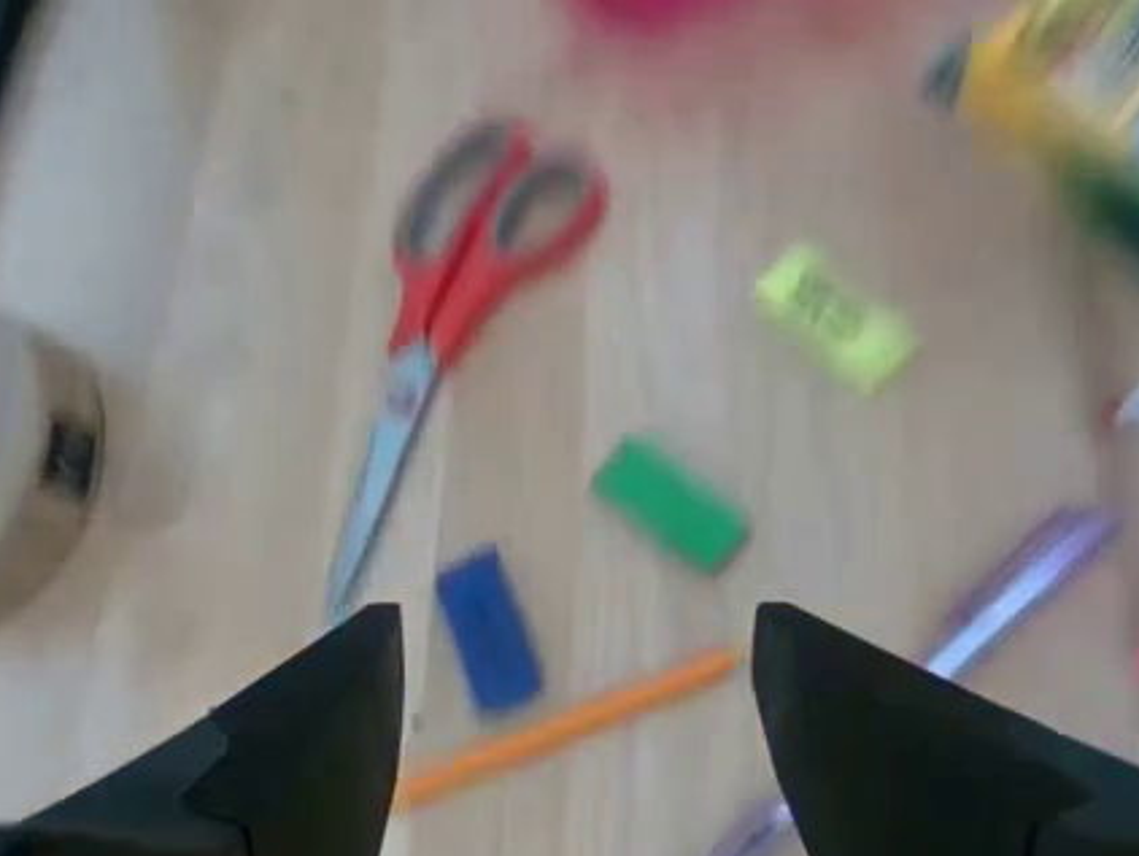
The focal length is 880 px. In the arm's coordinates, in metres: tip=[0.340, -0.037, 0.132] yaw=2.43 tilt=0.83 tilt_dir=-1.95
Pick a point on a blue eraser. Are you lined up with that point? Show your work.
Blue eraser: at (489, 627)
Spot straight below the gripper: (724, 769)
Offset right in the image ≈ -0.064 m
Offset up in the image ≈ 0.044 m
Image right, in the arm's axes = (cos(yaw), sin(yaw)) = (cos(2.43), sin(2.43)) = (-0.757, 0.653)
Image up, in the arm's axes = (-sin(yaw), cos(yaw)) = (-0.653, -0.757)
Move = offset right * image right + offset up * image up = -0.064 * (-0.757, 0.653) + 0.044 * (-0.653, -0.757) = (0.020, -0.075) m
Target = tip + move = (0.340, -0.037) + (0.020, -0.075) = (0.360, -0.112) m
Distance to move = sqrt(0.020^2 + (-0.075)^2) = 0.078 m
Lined up (within 0.02 m)? 0.078 >= 0.02, so no
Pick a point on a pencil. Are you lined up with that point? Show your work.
Pencil: at (565, 727)
Spot straight below the gripper: (724, 769)
Offset right in the image ≈ -0.043 m
Offset up in the image ≈ 0.013 m
Image right, in the arm's axes = (cos(yaw), sin(yaw)) = (cos(2.43), sin(2.43)) = (-0.757, 0.653)
Image up, in the arm's axes = (-sin(yaw), cos(yaw)) = (-0.653, -0.757)
Move = offset right * image right + offset up * image up = -0.043 * (-0.757, 0.653) + 0.013 * (-0.653, -0.757) = (0.024, -0.038) m
Target = tip + move = (0.340, -0.037) + (0.024, -0.038) = (0.364, -0.075) m
Distance to move = sqrt(0.024^2 + (-0.038)^2) = 0.045 m
Lined up (within 0.02 m)? 0.045 >= 0.02, so no
